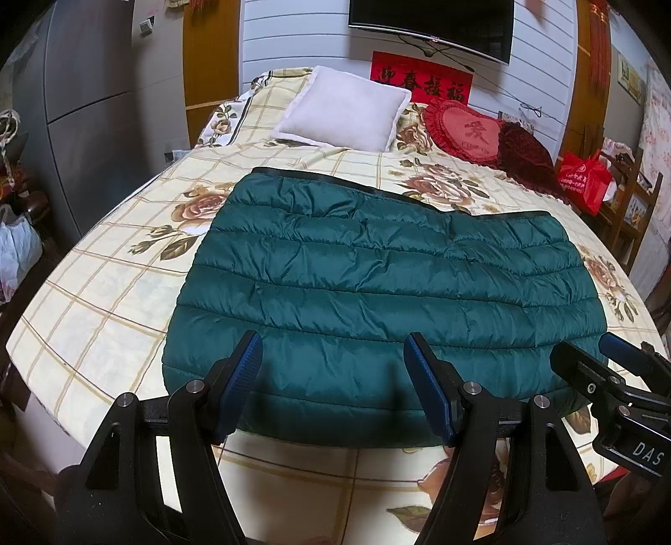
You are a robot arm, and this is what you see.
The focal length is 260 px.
What is the depth value of the green quilted jacket located at (377, 293)? (Unit: meters)
0.186 m.

Distance of the dark red cushion located at (524, 154) from the lens? (Unit: meters)
0.916 m.

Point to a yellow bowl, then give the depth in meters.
No yellow bowl in this image.

how far apart pixel (307, 386) and pixel (488, 167)
(Unit: meters)
1.189 m.

Give a pixel on the white pillow, and its distance along the optical axis in meters.
(344, 109), 0.736 m

Where in the image can you see the red heart cushion?
(466, 130)

